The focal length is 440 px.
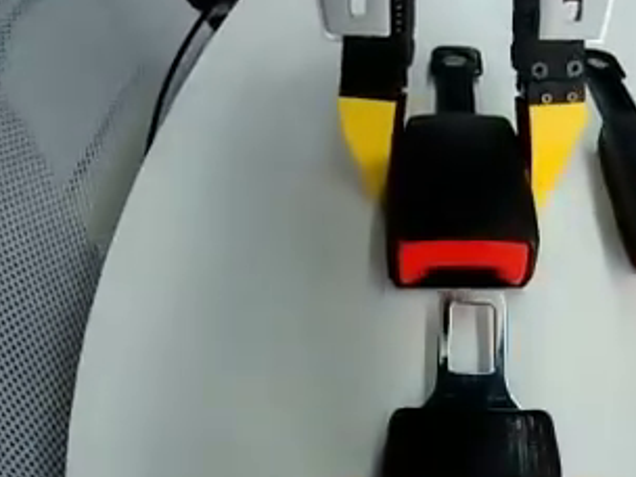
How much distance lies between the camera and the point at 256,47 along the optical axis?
301 mm

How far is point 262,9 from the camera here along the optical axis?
344 mm

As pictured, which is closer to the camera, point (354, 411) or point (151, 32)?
point (354, 411)

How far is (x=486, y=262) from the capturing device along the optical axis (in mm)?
140

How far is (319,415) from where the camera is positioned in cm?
14.1

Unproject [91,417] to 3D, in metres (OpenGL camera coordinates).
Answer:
(-0.102, -0.068, -0.162)

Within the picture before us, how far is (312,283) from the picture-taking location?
17.2 centimetres

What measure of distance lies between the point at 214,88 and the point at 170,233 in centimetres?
11.6

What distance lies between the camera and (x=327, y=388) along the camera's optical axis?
0.146m

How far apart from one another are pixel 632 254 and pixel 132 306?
210 mm

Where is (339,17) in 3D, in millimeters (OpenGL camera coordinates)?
(3, 73, -136)

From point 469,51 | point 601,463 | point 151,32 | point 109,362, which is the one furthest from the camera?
point 151,32

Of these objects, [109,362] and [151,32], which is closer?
[109,362]

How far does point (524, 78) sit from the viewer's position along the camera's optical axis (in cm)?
13.3

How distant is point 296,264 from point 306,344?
0.035 meters

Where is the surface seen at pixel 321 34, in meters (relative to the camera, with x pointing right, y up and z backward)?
(-0.006, 0.143, -0.293)

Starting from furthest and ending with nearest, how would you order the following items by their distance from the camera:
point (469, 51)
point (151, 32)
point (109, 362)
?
point (151, 32) > point (469, 51) > point (109, 362)

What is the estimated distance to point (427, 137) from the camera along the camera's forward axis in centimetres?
16.6

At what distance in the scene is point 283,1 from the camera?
346 millimetres

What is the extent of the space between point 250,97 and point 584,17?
19.1 cm

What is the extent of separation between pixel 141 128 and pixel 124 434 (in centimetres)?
20.3

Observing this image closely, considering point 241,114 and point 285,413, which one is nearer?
point 285,413

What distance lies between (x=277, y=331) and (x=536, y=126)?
120mm
